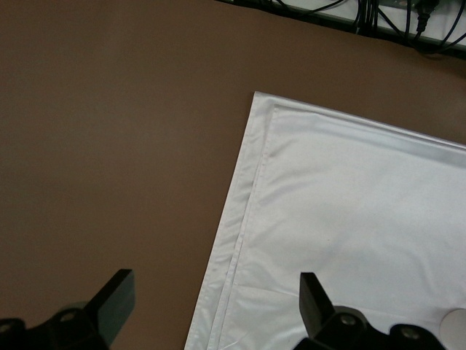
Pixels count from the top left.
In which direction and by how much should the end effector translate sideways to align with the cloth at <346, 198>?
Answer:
Right: 226mm
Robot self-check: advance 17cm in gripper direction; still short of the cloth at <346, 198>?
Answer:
Yes
